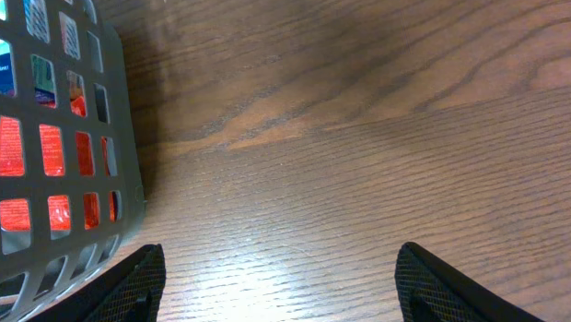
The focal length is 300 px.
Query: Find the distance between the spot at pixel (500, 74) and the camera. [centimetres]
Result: 21.0 cm
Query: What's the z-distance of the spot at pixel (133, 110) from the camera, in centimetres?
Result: 24.7 cm
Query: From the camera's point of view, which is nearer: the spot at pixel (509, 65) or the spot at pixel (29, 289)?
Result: The spot at pixel (29, 289)
